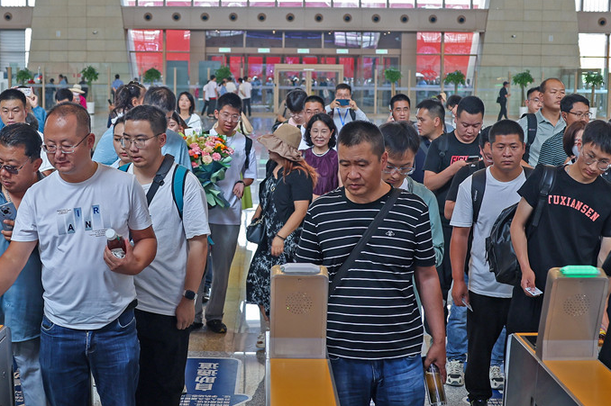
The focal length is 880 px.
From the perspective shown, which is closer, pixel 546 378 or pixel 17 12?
pixel 546 378

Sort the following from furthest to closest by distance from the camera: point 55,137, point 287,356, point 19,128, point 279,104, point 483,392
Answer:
point 279,104 → point 483,392 → point 19,128 → point 55,137 → point 287,356

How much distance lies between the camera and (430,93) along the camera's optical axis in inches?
1301

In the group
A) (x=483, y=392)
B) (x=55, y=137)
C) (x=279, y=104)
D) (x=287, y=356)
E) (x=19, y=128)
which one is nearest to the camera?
(x=287, y=356)

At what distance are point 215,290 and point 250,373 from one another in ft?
3.89

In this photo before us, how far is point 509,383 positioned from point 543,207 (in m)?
1.40

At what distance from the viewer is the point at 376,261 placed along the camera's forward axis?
354cm

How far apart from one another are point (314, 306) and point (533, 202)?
2.15 m

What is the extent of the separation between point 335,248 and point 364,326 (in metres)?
0.33

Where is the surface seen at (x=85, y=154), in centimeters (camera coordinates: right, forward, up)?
(-94, 367, 21)

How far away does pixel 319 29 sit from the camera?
33947mm

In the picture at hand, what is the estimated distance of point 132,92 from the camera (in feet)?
25.2

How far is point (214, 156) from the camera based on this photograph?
6.28 meters

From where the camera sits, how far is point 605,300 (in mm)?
3107

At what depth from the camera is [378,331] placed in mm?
3541

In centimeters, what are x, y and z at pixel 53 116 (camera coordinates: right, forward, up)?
(-104, 356, 36)

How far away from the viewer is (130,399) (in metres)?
3.80

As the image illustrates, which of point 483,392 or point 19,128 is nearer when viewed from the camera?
point 19,128

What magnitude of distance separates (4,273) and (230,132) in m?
3.51

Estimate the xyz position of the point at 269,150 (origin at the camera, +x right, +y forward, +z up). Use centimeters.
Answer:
(-23, 543, 33)

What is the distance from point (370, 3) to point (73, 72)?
12.0 meters

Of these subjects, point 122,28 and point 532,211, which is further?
point 122,28

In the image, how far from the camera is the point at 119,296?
371 cm
